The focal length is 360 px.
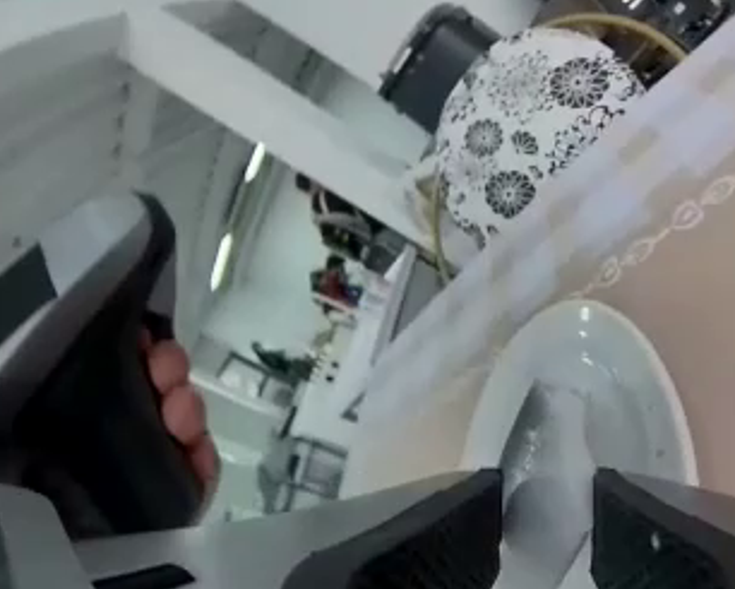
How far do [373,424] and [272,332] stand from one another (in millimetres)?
5986

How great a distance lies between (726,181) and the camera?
101mm

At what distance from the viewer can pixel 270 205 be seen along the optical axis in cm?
491.5

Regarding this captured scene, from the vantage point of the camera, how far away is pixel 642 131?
0.17m

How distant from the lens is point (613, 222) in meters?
0.17

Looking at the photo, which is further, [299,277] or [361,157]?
[299,277]

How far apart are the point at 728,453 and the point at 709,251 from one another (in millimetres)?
84

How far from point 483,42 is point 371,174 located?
0.78m

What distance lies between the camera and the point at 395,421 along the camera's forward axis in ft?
1.10

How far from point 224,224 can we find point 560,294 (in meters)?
5.59

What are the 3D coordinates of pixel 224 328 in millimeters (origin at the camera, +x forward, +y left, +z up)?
(6306, 2337, -525)

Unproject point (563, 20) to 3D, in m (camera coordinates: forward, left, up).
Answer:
(0.394, -0.237, 0.403)

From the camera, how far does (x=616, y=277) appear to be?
14.7 cm

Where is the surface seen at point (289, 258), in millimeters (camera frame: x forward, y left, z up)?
(5278, 1068, 481)

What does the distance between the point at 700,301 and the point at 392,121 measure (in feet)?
13.34

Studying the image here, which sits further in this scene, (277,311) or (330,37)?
(277,311)

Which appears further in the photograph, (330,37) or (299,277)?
(299,277)

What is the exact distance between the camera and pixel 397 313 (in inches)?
55.42

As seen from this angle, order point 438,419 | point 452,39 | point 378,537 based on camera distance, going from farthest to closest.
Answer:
point 452,39 → point 438,419 → point 378,537

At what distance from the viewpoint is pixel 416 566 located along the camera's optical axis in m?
0.07

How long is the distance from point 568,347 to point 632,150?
140 mm

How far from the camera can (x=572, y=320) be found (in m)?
0.14

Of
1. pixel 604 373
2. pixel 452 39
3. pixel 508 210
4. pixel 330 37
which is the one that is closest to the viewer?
pixel 604 373
